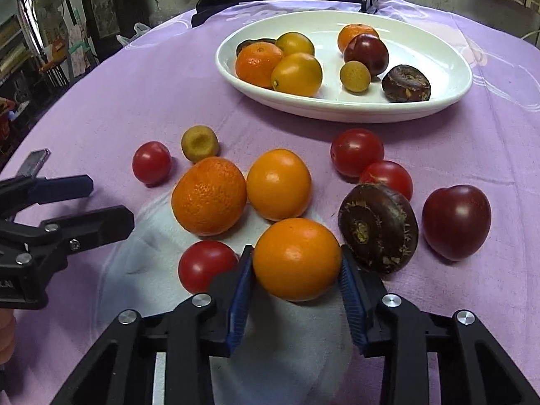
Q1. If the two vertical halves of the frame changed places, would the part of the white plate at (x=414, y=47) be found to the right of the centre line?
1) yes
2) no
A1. 2

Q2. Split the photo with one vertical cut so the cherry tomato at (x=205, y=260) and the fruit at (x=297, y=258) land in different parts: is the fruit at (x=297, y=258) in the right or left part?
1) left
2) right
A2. 2

